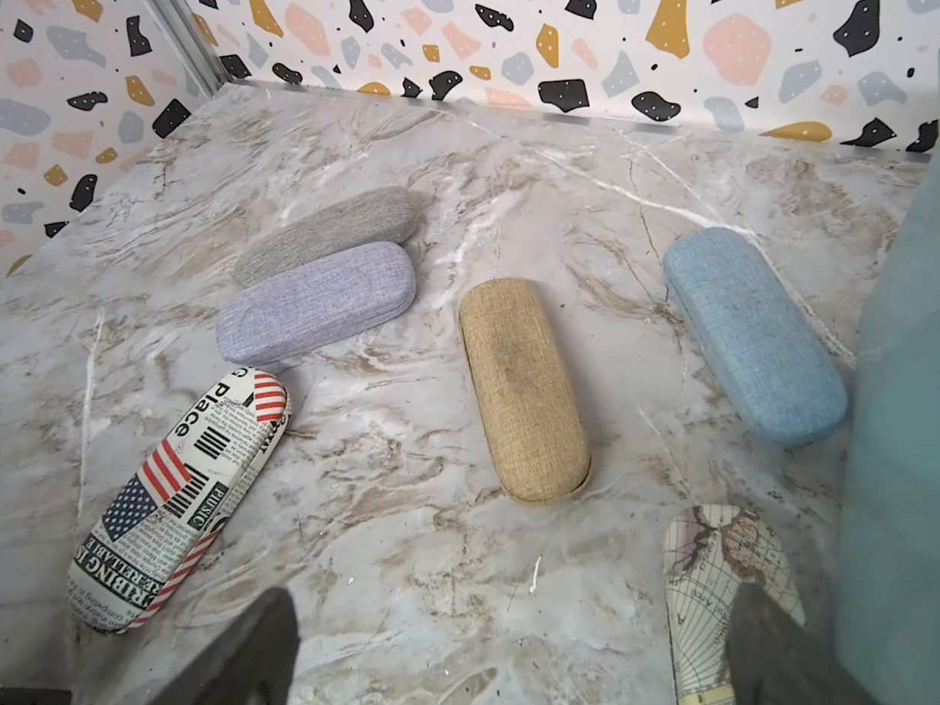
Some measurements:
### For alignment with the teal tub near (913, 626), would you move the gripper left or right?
right

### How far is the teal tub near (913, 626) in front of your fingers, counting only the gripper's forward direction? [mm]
39 mm

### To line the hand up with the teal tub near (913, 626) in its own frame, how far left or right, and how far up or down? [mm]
right by 122 mm; down by 59 mm

